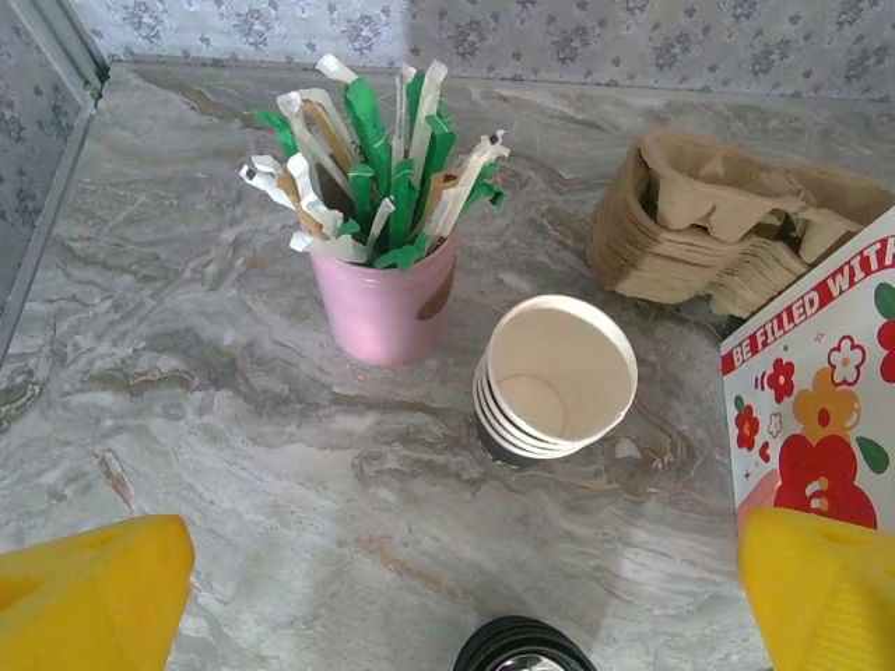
If this photo were flipped upside down, would the white paper cup @ (561, 364) appear above the brown cup carrier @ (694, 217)? -> Yes
Of the brown cup carrier or the pink cup @ (386, 313), which one would someone be wrong to call the one on the right in this photo? -> The pink cup
If the gripper moves right in the camera's view, relative to the brown cup carrier is it heading toward it or away from it? -> Toward it
Is the x-value of the pink cup @ (386, 313) larger than that of the white paper cup @ (561, 364) in the image? -> No
